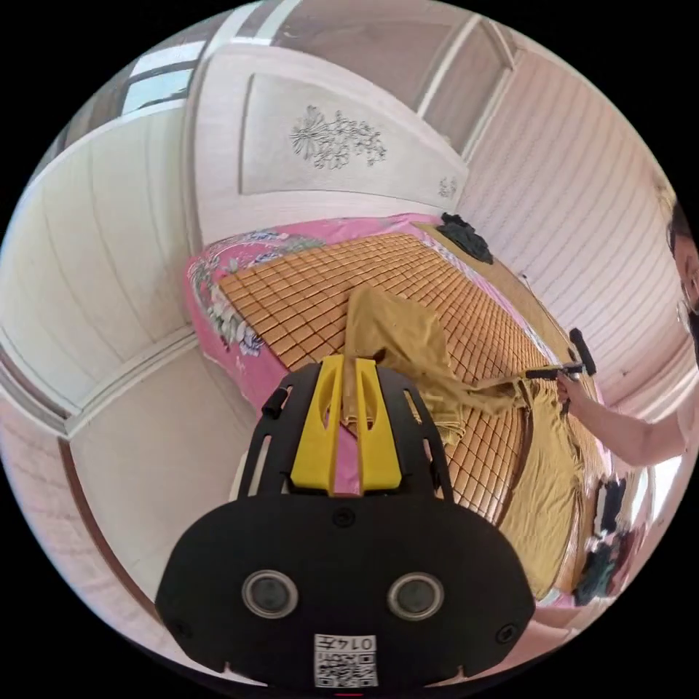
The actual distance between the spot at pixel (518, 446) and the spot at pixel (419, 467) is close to 53.7 cm.
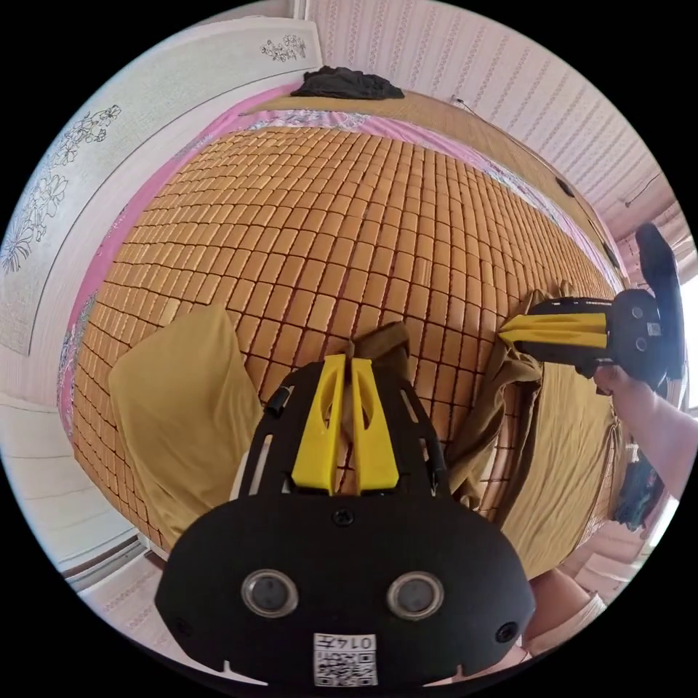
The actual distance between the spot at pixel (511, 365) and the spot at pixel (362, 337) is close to 19.2 cm.
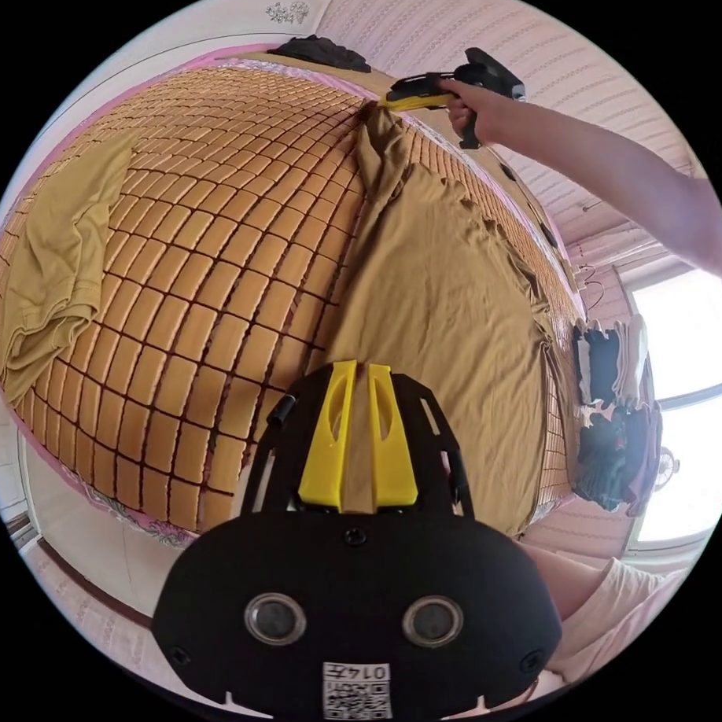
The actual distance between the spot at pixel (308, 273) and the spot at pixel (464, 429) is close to 24.5 cm.
